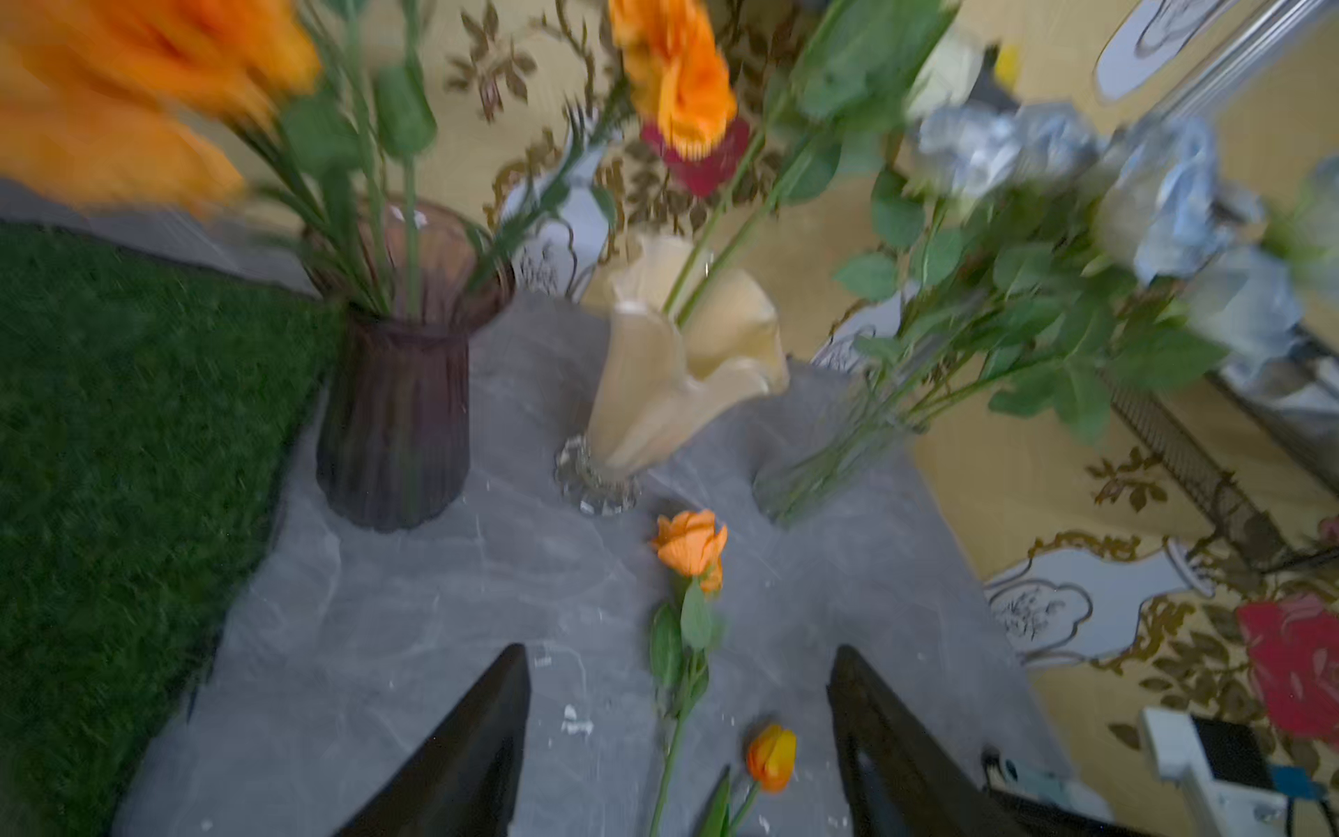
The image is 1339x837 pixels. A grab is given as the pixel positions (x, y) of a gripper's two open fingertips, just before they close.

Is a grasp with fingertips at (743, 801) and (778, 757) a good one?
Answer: No

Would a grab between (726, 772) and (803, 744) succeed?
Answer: Yes

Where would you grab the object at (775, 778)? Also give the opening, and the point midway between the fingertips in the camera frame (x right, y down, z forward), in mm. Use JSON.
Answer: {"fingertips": [[739, 741], [790, 785]], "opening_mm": 53, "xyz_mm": [74, 272, 380]}

